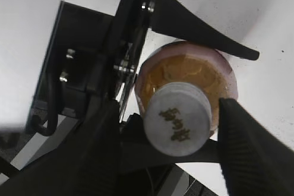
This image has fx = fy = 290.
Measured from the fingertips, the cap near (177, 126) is 0.2 in away.
